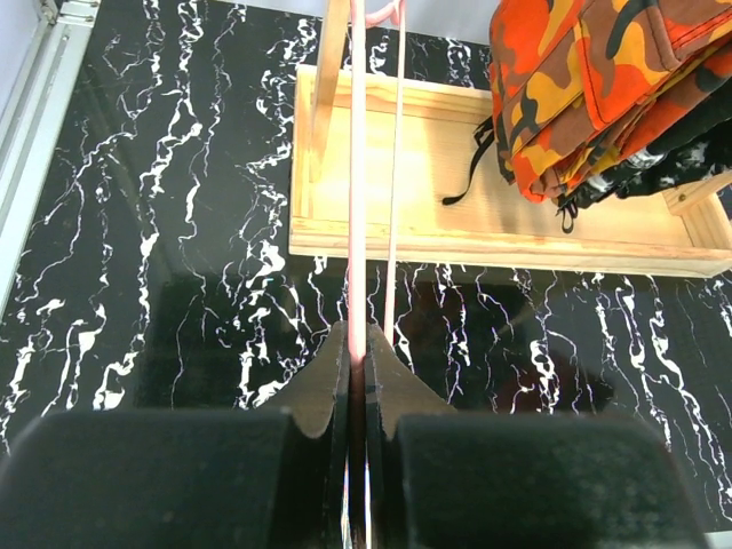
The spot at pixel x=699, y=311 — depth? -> 58cm
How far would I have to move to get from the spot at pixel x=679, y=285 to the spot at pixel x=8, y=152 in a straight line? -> 82cm
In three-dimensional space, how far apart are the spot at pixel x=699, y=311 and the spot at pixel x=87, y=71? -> 83cm
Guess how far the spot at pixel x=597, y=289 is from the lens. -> 56cm
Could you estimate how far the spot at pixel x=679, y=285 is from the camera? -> 59cm
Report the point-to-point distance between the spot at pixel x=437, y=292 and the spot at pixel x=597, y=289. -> 22cm
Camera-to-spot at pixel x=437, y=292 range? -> 51cm
